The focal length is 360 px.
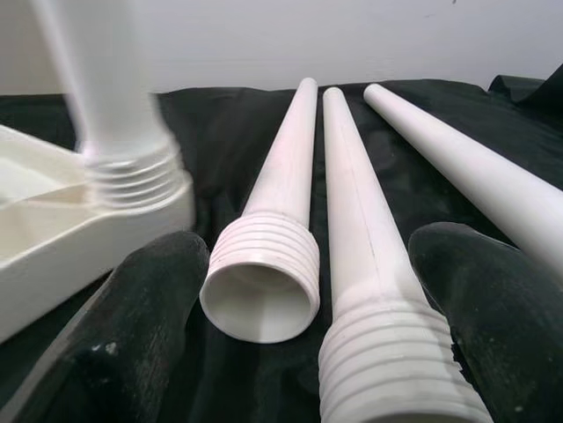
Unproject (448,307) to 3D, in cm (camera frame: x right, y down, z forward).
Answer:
(3.9, 2.4, 8.2)

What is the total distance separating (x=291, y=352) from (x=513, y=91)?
0.455m

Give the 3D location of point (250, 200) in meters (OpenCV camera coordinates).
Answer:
(-0.015, -0.003, 0.178)

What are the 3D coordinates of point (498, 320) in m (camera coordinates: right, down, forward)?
(0.040, 0.021, 0.065)

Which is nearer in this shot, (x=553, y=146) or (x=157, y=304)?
(x=157, y=304)

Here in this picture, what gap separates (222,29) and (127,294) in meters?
0.441

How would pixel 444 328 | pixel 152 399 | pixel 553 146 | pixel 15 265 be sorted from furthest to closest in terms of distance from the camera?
pixel 553 146 > pixel 15 265 > pixel 444 328 > pixel 152 399

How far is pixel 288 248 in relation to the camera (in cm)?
13.3

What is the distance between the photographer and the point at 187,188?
0.651 feet

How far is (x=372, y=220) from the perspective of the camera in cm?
15.7

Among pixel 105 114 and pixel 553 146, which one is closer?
pixel 105 114

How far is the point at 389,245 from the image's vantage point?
0.458 feet

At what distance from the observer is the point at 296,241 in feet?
0.455

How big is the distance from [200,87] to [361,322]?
1.408ft

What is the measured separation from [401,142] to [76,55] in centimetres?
26.7

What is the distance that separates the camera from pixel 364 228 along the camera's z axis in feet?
0.498

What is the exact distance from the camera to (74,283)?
0.160 m

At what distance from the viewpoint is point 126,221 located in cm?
16.9

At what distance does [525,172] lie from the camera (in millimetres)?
185

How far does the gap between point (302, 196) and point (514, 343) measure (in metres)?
0.129

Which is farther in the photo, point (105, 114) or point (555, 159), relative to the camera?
point (555, 159)

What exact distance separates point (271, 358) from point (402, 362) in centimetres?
6.1

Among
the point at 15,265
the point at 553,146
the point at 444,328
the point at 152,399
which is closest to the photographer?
the point at 152,399
